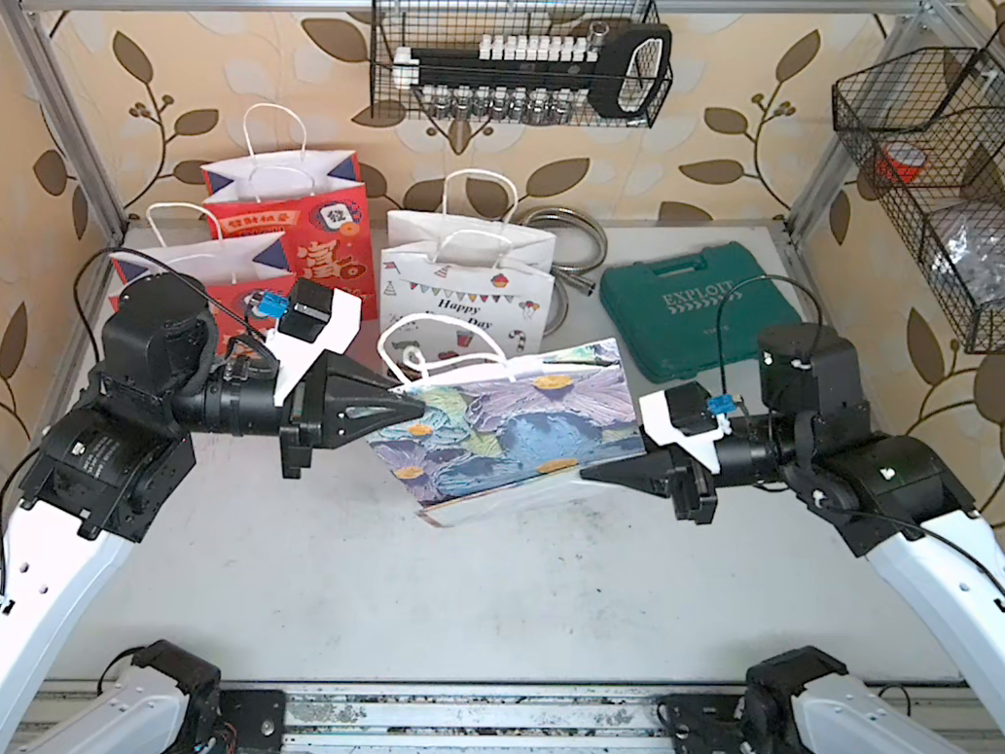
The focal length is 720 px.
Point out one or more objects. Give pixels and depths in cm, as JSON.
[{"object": "black socket set holder", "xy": [526, 78], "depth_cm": 86.3}]
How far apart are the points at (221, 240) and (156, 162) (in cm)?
41.2
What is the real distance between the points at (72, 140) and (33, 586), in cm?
84.9
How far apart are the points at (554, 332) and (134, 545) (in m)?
0.74
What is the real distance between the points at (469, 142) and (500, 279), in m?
0.37
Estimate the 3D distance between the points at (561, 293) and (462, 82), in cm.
39.9
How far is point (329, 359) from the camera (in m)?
0.52
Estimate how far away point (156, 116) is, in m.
1.10
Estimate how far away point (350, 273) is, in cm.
101.9
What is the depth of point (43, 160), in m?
1.05
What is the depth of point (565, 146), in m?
1.14
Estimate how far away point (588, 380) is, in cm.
49.0
